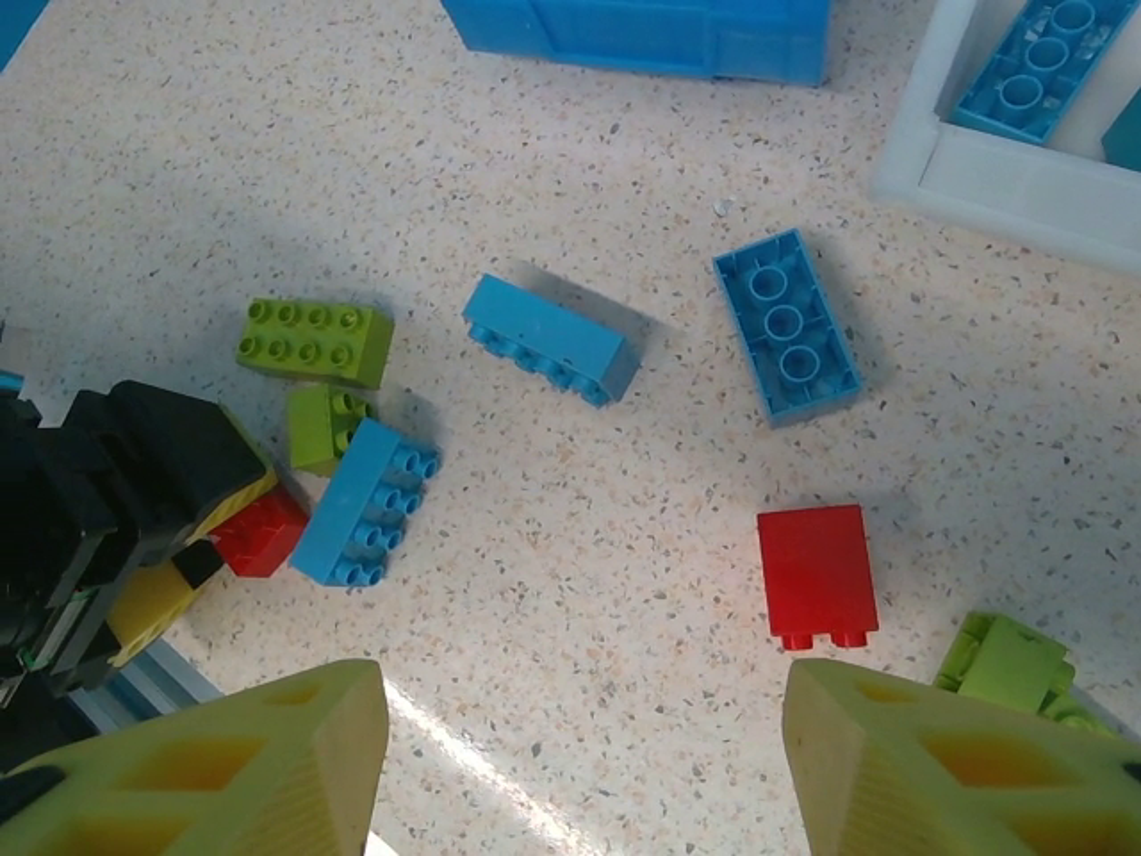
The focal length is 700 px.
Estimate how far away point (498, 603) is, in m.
0.27
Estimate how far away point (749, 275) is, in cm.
25.9
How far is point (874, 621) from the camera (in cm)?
20.7
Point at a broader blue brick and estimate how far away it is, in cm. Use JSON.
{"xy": [583, 357], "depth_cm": 25.0}
